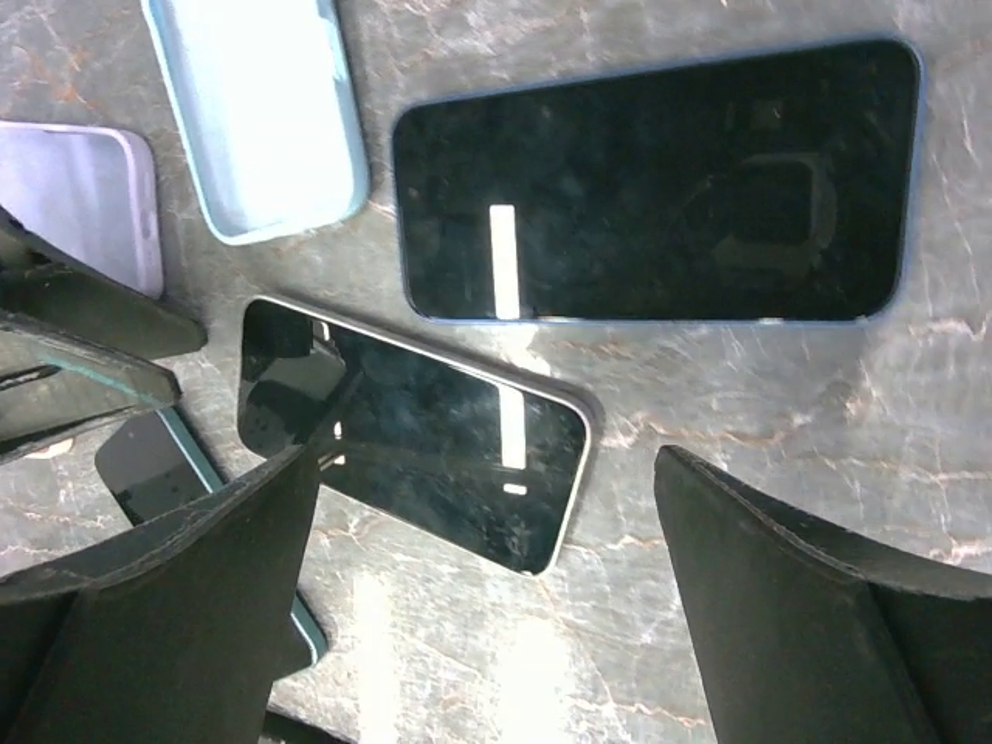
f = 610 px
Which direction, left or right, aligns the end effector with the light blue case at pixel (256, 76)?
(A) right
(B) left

(B) left

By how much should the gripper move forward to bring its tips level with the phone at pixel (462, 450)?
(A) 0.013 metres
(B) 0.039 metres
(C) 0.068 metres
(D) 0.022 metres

(B) 0.039 metres

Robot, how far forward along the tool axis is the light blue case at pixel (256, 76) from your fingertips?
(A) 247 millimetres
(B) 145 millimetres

(B) 145 millimetres

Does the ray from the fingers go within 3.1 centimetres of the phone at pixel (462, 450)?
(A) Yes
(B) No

(B) No

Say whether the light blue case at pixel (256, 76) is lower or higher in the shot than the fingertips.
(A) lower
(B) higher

(B) higher

